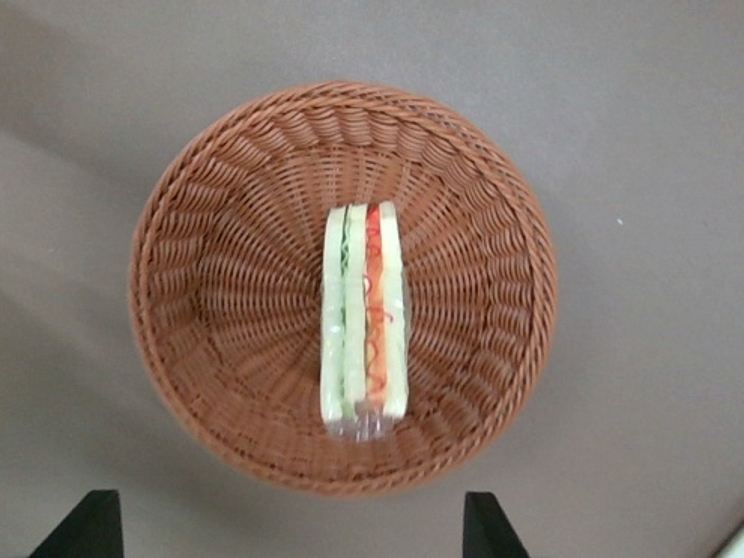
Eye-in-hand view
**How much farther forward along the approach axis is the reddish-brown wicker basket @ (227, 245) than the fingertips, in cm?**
28.5

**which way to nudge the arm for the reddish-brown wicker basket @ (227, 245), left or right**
left

